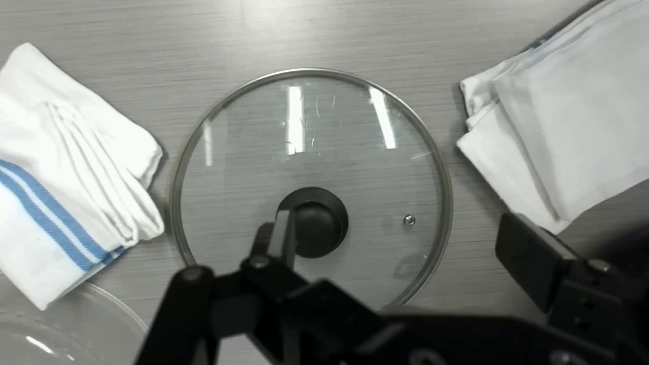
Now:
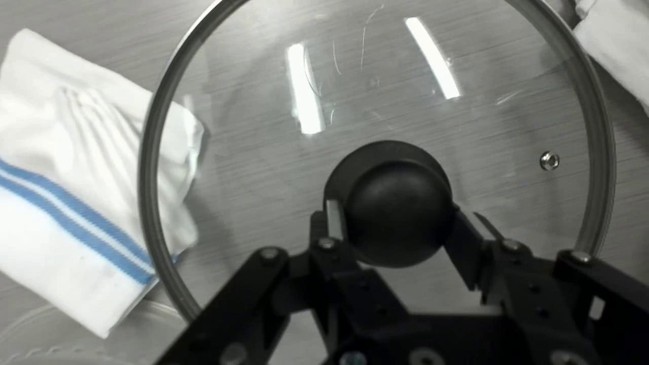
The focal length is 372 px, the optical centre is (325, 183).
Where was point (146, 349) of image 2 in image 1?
[78, 324]
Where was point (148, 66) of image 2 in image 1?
[126, 93]
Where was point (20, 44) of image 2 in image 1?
[20, 56]
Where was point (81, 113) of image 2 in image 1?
[61, 121]
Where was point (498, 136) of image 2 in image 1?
[398, 204]
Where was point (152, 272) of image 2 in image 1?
[96, 262]
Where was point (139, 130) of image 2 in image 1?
[107, 143]
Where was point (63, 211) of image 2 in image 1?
[29, 197]
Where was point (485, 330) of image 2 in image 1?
on the gripper
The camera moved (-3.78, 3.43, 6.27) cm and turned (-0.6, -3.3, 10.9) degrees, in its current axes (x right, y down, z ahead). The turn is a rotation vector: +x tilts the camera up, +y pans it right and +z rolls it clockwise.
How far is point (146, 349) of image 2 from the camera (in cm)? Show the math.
In image 1: (78, 324)
Lens distortion: small
Corrected for the turn = (78, 324) rotated by (0.6, 3.3, -10.9) degrees = (138, 355)
Parallax in x = 138 − 146 = -8 px, too small to triangulate
Depth by eye ≈ 31.1 cm
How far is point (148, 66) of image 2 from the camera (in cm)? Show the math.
In image 1: (126, 93)
Lens distortion: small
Corrected for the turn = (126, 93) rotated by (0.6, 3.3, -10.9) degrees = (139, 128)
Parallax in y = 128 − 66 = 62 px
Pixels from centre = 128 − 183 = -55 px
Depth = (focal length × move down − pixels from centre × move ahead) / parallax = (372 × 3.43 − (-55) × 6.27) / 62 = (1275.96 − (-344.85)) / 62 = 1620.81 / 62 = 26.1 cm
